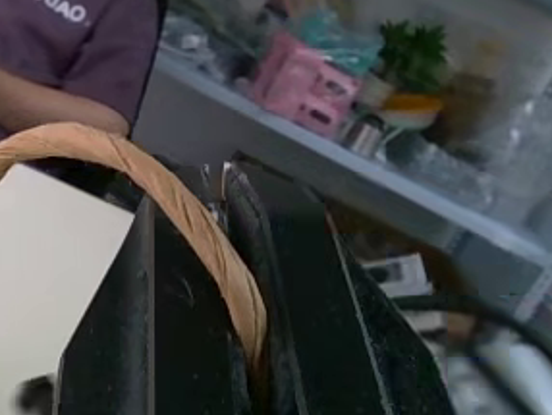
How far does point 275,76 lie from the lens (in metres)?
1.563

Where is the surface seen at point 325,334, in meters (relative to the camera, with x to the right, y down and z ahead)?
(0.004, 0.011, 0.067)

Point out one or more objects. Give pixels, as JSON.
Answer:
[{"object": "cord handle", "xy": [64, 141]}]

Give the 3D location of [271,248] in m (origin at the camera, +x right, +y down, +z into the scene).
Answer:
(-0.001, 0.004, 0.074)

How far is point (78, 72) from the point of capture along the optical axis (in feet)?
3.334

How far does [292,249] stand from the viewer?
7.5 centimetres

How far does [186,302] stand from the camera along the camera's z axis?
0.218ft

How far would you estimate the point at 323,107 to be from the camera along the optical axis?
61.80 inches

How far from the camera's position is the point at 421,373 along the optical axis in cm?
7.0

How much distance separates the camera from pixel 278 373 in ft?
0.211

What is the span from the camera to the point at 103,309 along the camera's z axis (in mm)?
68
